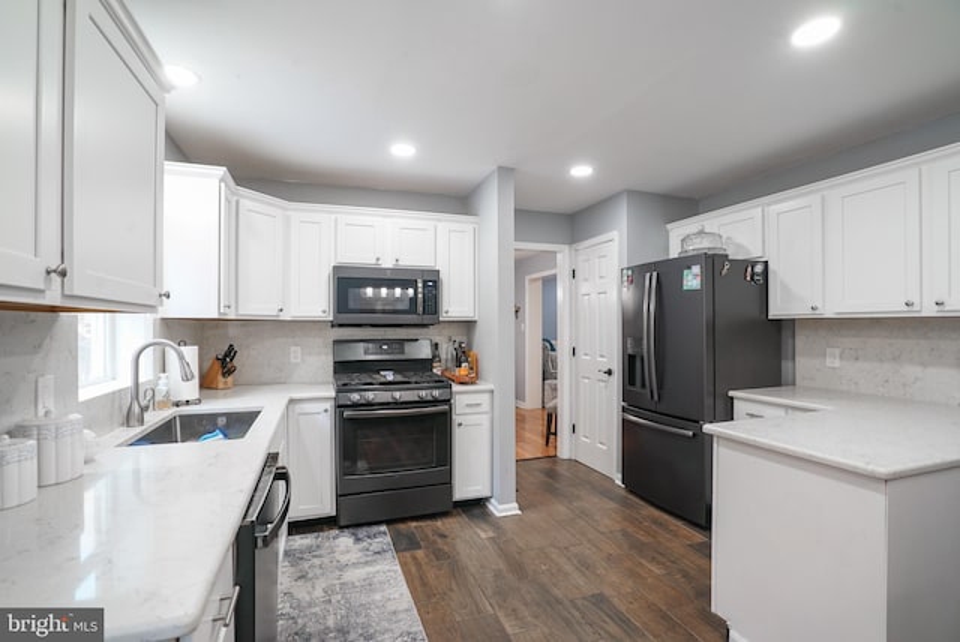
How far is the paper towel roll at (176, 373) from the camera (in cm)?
248.2
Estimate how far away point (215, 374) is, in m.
3.12
